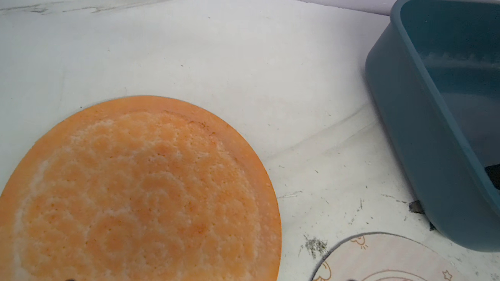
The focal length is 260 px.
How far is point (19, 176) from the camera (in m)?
0.20
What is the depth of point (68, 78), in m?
0.25
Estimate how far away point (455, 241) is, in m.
0.22
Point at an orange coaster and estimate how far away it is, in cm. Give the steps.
Location: (134, 208)
Opposite edges: (3, 189), (279, 268)
Size in the image = √((279 - 3)² + (268 - 189)²) = 287 px
Physical size ≈ 21.2 cm
Distance = focal length × physical size / size in the image = 260 × 21.2 / 287 = 19.2 cm
